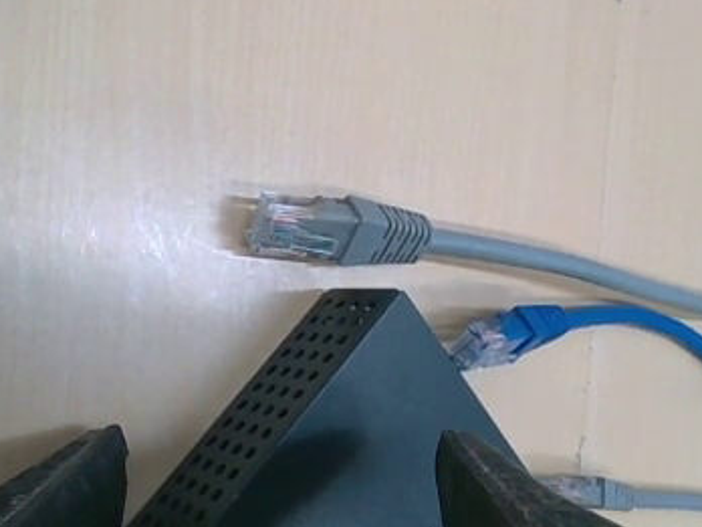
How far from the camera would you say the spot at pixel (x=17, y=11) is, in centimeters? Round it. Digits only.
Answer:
14
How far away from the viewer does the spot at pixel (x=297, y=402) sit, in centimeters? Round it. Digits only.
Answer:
15
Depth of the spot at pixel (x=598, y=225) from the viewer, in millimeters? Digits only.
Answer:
243
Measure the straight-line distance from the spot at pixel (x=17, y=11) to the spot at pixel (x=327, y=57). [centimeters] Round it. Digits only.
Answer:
7
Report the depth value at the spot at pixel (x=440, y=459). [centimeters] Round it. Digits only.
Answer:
15
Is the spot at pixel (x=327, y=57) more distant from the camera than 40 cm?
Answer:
nope
